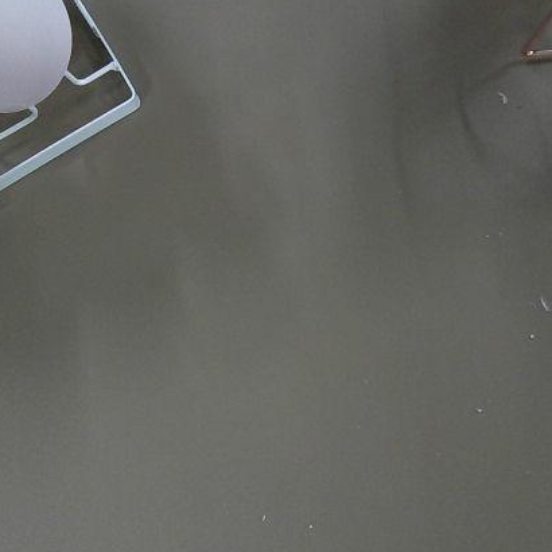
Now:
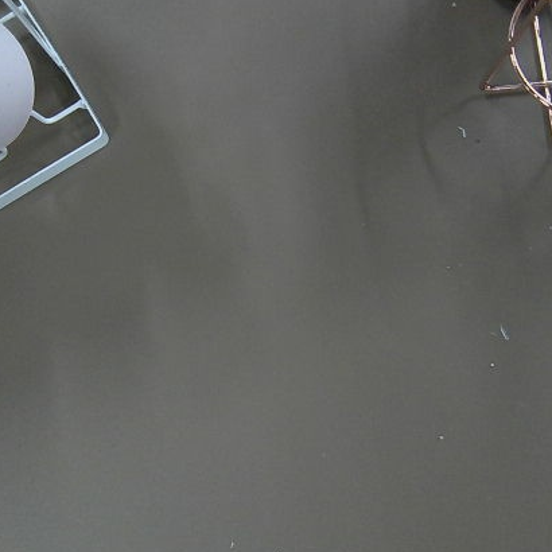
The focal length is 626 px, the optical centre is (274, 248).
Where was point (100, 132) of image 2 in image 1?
[132, 95]
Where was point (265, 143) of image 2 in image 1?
[301, 108]
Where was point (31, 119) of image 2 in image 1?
[64, 79]
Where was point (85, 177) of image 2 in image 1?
[116, 140]
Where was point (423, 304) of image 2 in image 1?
[462, 273]
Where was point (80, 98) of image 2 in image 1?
[112, 60]
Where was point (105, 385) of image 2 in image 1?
[136, 352]
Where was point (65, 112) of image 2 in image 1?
[97, 74]
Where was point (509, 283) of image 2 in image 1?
[551, 252]
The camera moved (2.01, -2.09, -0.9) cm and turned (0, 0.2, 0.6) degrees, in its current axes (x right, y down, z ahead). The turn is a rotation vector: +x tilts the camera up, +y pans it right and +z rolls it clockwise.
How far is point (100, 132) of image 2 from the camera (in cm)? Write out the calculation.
Same point in image 1: (132, 95)
Lens distortion: small
Corrected for the turn = (132, 95) rotated by (0, -0.2, -0.6) degrees = (128, 96)
Parallax in y = 96 − 132 = -36 px
Pixels from centre = 96 − 248 = -152 px
Depth = (focal length × move down − pixels from centre × move ahead) ÷ parallax = (626 × (-2.09) − (-152) × (-0.9)) ÷ (-36) = (-1308.34 − 136.8) ÷ (-36) = -1445.14 ÷ (-36) = 40.1 cm
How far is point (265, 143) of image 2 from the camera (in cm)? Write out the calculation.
Same point in image 1: (301, 108)
Lens distortion: small
Corrected for the turn = (301, 108) rotated by (0, -0.2, -0.6) degrees = (297, 108)
Parallax in y = 108 − 143 = -35 px
Pixels from centre = 108 − 248 = -140 px
Depth = (focal length × move down − pixels from centre × move ahead) ÷ parallax = (626 × (-2.09) − (-140) × (-0.9)) ÷ (-35) = (-1308.34 − 126) ÷ (-35) = -1434.34 ÷ (-35) = 41.0 cm
